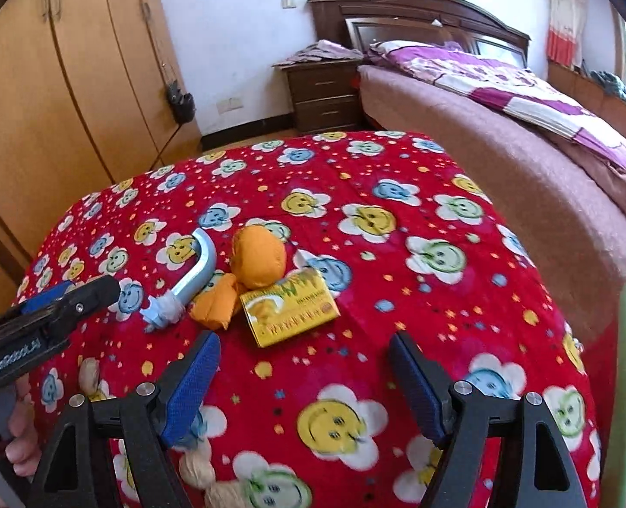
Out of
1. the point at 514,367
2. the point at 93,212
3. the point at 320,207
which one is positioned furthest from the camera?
the point at 93,212

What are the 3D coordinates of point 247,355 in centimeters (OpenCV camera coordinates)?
(-3.3, 5.2, 12.6)

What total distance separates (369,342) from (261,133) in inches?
74.31

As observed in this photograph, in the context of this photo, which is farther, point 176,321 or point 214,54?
point 214,54

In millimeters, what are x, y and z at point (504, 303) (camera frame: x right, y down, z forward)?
(108, 27, 120)

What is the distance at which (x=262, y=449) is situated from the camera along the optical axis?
9.1 cm

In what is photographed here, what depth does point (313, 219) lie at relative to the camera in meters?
0.192

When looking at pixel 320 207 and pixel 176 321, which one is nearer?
pixel 176 321

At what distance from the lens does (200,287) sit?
15.6cm

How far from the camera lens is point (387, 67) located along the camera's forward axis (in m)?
1.179

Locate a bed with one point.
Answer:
[529,111]

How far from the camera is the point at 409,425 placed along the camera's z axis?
91 mm

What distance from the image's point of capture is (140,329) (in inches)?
5.69

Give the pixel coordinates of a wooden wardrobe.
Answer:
(54, 89)

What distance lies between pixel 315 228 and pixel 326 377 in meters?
0.103

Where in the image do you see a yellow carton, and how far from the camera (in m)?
[289,309], 0.122 m

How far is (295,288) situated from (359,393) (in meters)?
0.057

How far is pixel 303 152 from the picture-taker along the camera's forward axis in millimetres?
270

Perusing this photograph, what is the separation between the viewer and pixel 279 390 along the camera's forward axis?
11.1 cm

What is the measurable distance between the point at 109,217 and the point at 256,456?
30.7 centimetres
